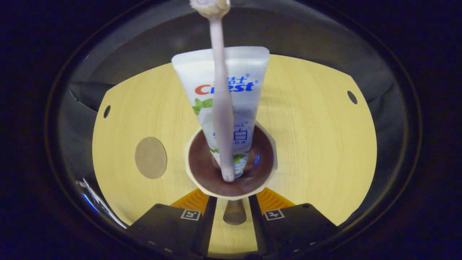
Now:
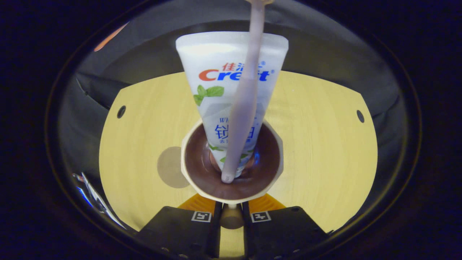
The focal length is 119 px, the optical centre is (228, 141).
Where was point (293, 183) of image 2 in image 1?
[284, 172]
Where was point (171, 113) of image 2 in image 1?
[148, 106]
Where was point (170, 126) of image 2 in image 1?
[148, 120]
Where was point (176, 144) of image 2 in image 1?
[154, 137]
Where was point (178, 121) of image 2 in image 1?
[154, 113]
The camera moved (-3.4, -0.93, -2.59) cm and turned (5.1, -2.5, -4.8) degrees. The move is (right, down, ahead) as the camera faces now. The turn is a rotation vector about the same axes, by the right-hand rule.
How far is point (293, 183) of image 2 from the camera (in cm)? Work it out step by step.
In image 1: (284, 172)
Lens distortion: too large to triangulate
Depth by eye ≈ 22.1 cm
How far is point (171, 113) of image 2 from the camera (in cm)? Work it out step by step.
In image 1: (148, 106)
Lens distortion: too large to triangulate
Depth by eye ≈ 29.7 cm
